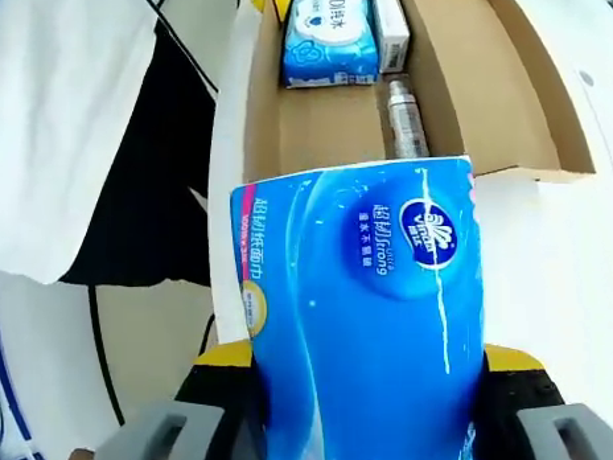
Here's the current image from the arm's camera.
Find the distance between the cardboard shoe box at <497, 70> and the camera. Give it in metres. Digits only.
0.199
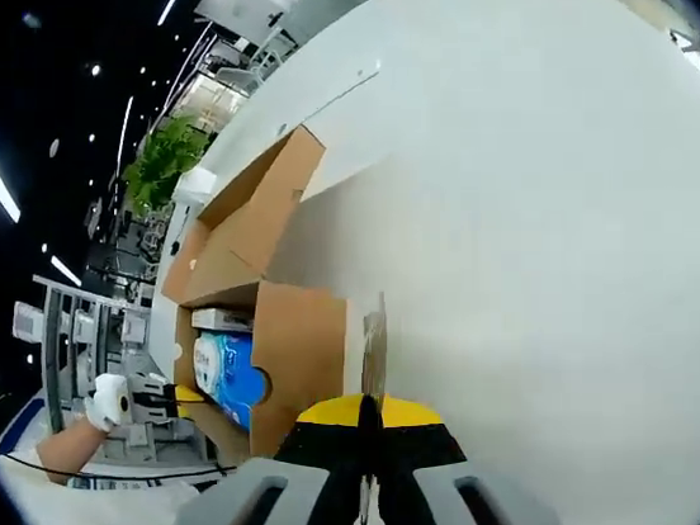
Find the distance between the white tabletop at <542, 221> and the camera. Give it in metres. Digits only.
0.148
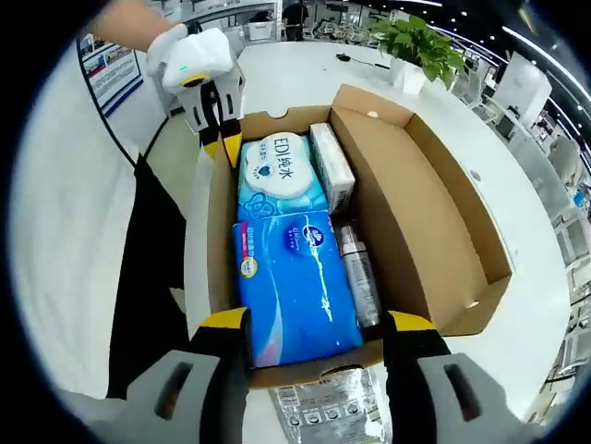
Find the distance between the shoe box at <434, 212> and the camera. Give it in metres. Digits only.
0.189
